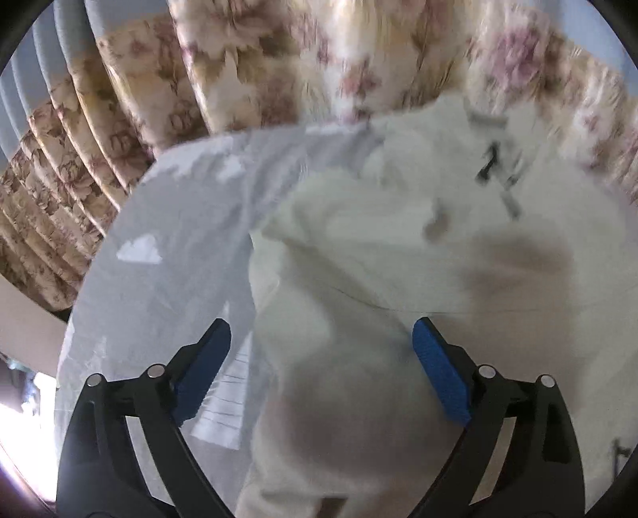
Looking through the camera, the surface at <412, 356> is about 4 in away.
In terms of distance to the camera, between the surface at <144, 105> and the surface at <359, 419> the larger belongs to the surface at <144, 105>.
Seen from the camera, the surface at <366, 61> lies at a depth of 9 in.
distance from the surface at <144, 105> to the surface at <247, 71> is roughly 7 in
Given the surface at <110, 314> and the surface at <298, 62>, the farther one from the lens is the surface at <298, 62>.
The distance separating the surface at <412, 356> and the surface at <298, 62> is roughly 16 in.
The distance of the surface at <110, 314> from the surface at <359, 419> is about 9 in.
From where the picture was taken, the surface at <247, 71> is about 11 in away.
